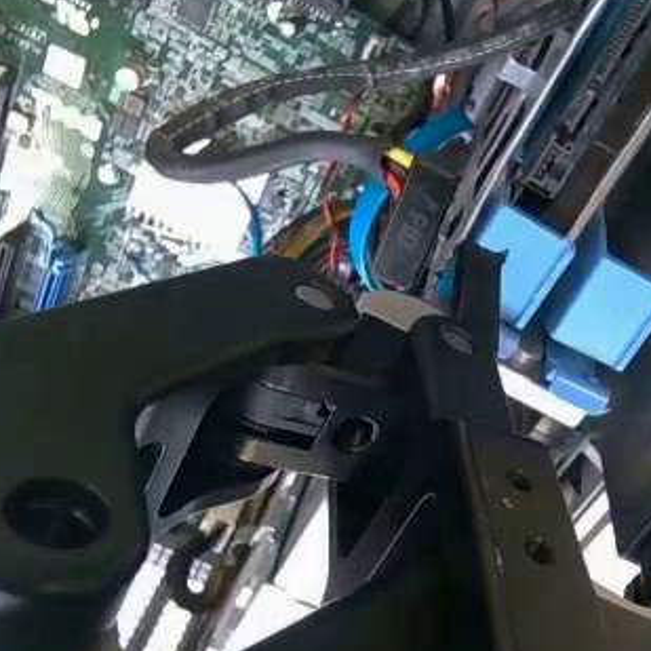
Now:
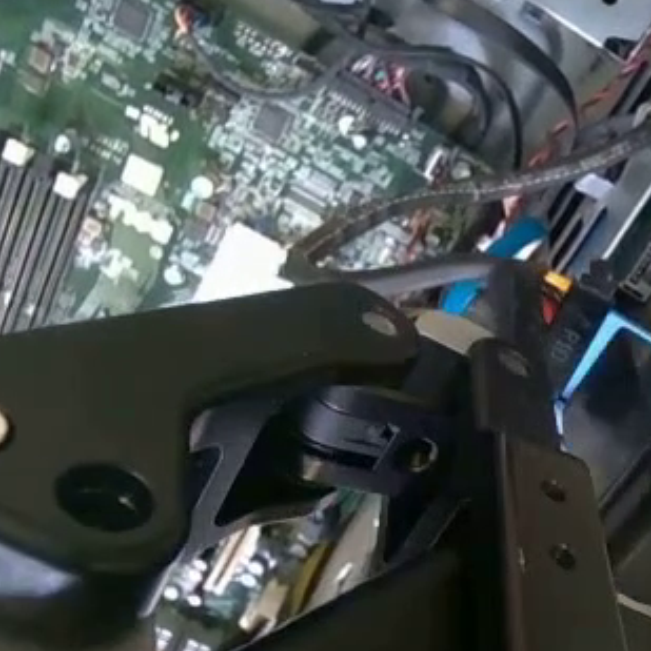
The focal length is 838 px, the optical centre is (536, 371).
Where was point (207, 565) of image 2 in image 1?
hidden
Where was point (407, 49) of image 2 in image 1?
out of view
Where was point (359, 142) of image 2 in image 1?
[288, 30]
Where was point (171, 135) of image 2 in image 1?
[91, 23]
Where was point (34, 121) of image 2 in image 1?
out of view
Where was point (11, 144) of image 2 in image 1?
out of view
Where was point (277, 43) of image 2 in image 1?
out of view
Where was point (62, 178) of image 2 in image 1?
out of view
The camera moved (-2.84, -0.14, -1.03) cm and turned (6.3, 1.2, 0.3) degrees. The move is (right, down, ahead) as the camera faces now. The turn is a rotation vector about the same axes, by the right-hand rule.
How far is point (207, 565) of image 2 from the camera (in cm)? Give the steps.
Match in image 1: hidden, so can't triangulate
Depth by eye: about 40.2 cm
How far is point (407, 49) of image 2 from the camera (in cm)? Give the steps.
Match in image 1: out of view, so can't triangulate
Depth by eye: about 29.8 cm
